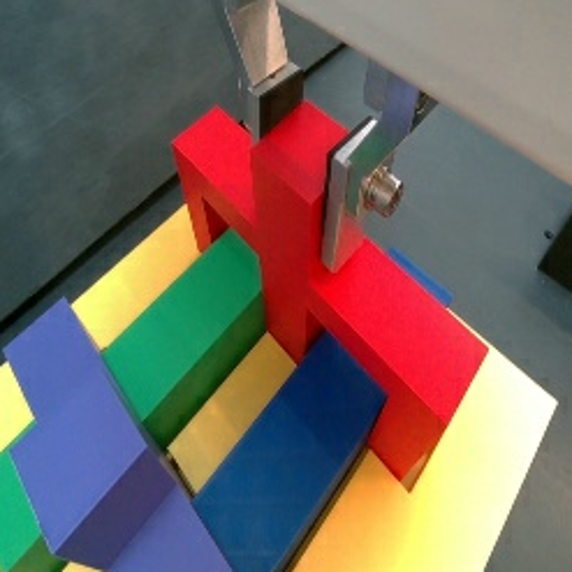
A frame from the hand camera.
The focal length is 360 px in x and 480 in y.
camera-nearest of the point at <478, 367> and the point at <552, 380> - The point at <478, 367>.
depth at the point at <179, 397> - 6.8 inches.
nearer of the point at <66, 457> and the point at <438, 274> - The point at <66, 457>.
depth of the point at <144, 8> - 12.6 inches.
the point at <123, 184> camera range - 12.4 inches.
